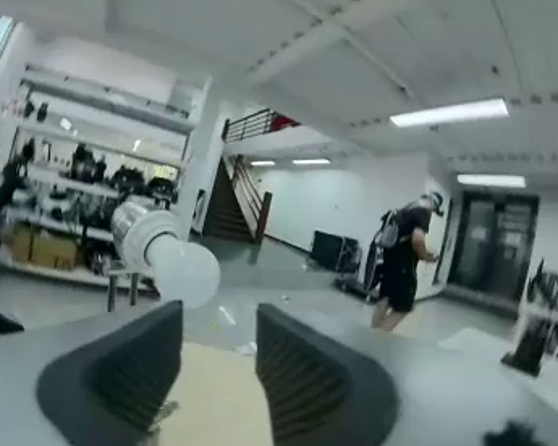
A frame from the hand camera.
**Question:** camera to point x=308, y=286 distance pls
Measure in feet. Tell me briefly.
**Answer:** The depth is 14.3 feet.

**Question:** Estimate the real-world distance between point x=75, y=304 and point x=138, y=28. Measure in feet. Tell me briefly.
**Answer:** My estimate is 10.1 feet.

**Question:** Give me the range from the camera to point x=356, y=18. Measure in feet. Tell me briefly.
**Answer:** The depth is 4.9 feet.

